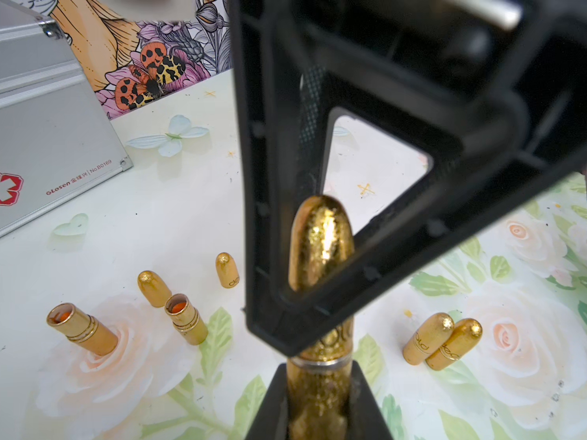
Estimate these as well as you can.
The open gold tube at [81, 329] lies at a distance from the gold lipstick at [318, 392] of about 221 mm.
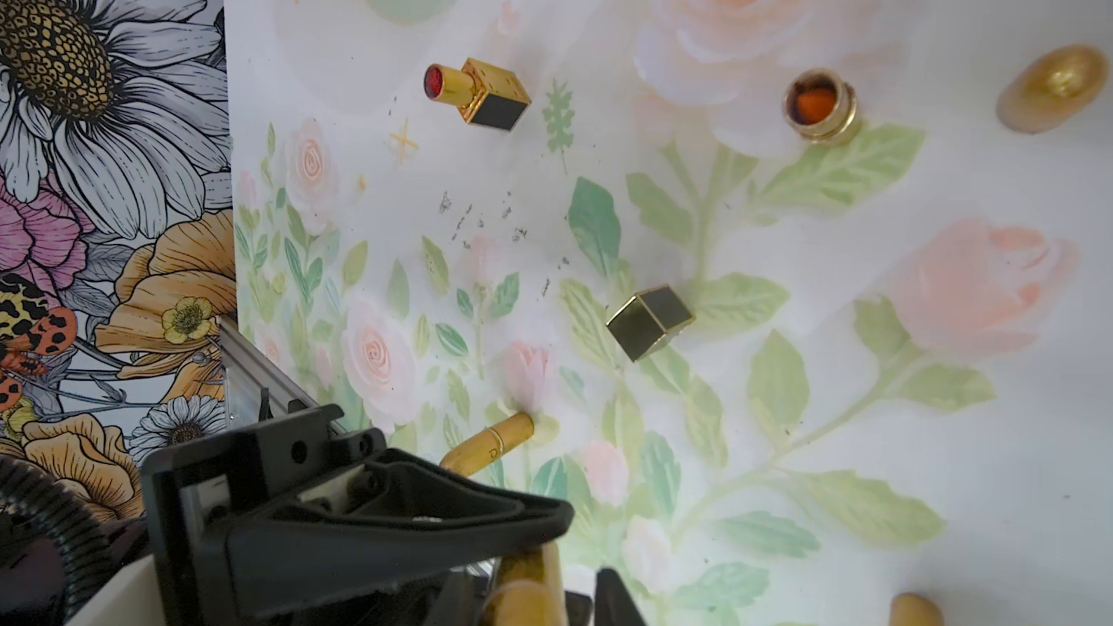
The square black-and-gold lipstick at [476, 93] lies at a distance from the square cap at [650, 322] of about 150 mm.
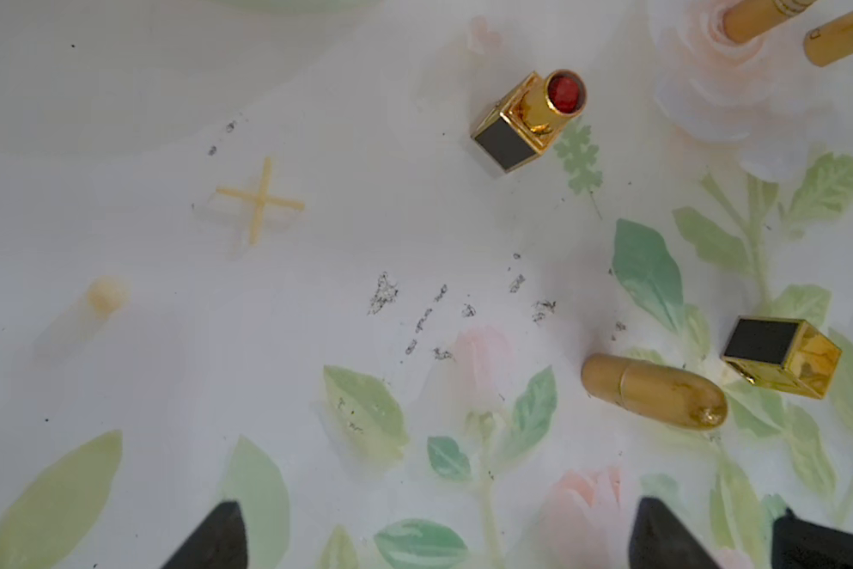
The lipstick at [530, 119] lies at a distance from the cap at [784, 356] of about 143 mm.
